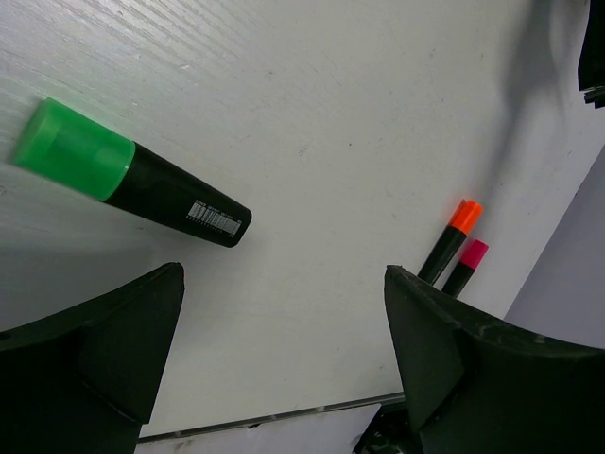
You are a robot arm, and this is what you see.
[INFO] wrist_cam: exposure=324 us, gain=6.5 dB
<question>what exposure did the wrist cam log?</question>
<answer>324 us</answer>
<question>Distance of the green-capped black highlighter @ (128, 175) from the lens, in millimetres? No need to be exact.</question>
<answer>145 millimetres</answer>
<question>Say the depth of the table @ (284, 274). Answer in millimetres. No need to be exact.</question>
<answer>251 millimetres</answer>
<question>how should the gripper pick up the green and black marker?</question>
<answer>Line the fingers up on either side of the barrel and close gently across its narrow width so it doesn't roll.</answer>
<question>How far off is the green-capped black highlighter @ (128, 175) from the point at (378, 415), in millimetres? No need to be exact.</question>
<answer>442 millimetres</answer>
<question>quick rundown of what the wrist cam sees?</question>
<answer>A pale tabletop with a green and black marker lying near the left side. Two more dark-bodied markers, one with an orange end and one with a pink end, sit together on the right. Two black gripper fingers come in from the bottom, and there's a dark object partly in view at the top right.</answer>
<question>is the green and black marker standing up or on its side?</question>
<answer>It's lying on its side.</answer>
